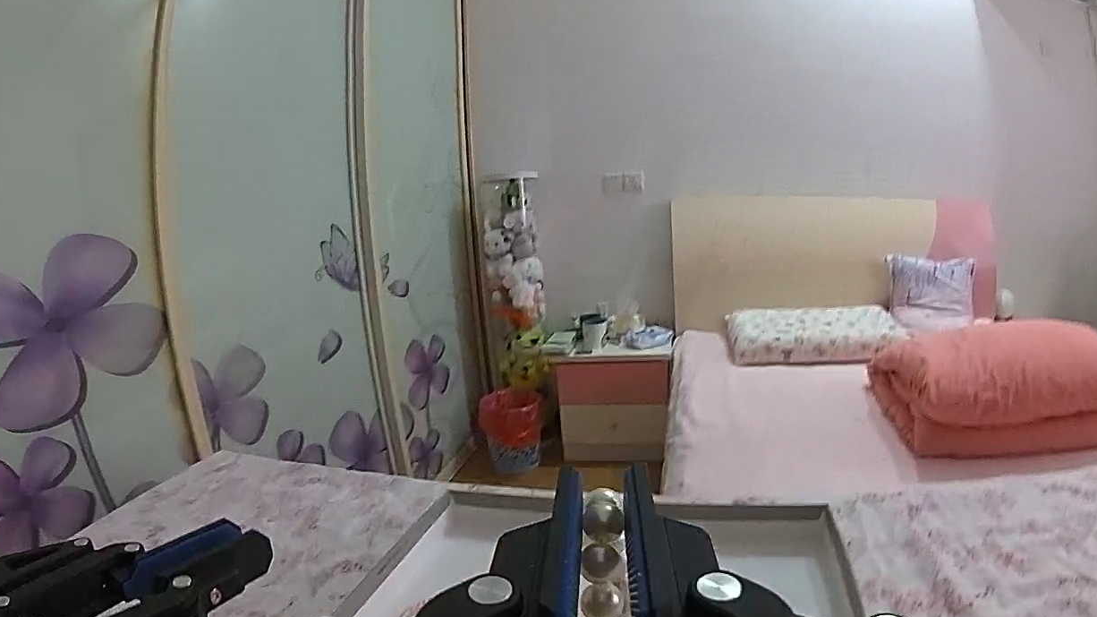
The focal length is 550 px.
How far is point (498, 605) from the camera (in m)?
0.07
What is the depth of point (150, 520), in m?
0.43
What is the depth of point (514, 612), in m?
0.07
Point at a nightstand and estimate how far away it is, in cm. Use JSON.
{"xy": [611, 389], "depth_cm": 212.6}
